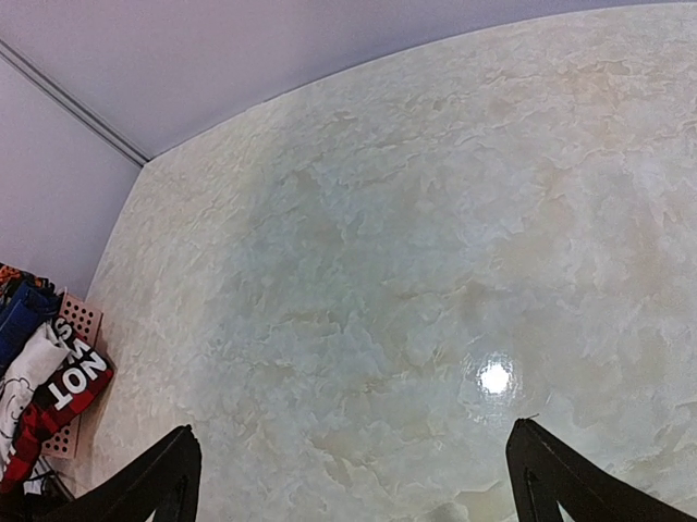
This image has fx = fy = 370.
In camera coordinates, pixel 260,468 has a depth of 27.7 centimeters.
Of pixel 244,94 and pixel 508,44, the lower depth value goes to pixel 508,44.
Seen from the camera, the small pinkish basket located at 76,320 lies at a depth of 50.4 centimeters.
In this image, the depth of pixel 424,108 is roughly 37.8 centimeters.
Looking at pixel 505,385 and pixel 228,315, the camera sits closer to pixel 505,385.
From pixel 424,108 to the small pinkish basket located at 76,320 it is 61.7 centimeters.
